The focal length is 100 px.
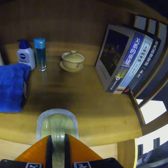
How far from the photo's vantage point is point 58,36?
12.95 inches

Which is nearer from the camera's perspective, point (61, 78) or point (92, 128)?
point (92, 128)

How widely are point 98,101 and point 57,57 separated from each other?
0.260 metres

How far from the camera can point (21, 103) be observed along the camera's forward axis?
19.9 cm

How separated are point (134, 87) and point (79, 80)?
202mm

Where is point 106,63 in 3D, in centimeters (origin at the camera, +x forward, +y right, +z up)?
(34.6, 8.1, 8.4)

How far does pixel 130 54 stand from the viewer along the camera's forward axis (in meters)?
0.231

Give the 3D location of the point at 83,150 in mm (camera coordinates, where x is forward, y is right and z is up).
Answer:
(86, 5, -80)

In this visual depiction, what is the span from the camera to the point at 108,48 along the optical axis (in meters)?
0.327

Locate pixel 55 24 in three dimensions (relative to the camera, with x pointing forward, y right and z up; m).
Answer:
(0.287, -0.079, 0.250)

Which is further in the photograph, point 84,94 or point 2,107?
point 84,94

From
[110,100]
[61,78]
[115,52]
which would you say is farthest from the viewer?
[61,78]

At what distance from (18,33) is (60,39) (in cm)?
16.8

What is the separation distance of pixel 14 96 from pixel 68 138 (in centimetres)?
15.6

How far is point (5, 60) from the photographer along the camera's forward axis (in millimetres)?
342

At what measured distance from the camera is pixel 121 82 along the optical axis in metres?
0.304

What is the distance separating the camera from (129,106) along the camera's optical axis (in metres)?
0.311

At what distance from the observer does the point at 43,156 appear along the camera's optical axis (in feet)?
0.211

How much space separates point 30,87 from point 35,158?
0.263 m

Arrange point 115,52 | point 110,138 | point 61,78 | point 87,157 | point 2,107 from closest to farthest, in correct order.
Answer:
point 87,157
point 2,107
point 110,138
point 115,52
point 61,78

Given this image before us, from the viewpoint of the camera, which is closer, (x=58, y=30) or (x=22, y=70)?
(x=22, y=70)

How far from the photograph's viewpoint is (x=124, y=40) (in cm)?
23.3

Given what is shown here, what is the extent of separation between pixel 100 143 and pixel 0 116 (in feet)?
0.868
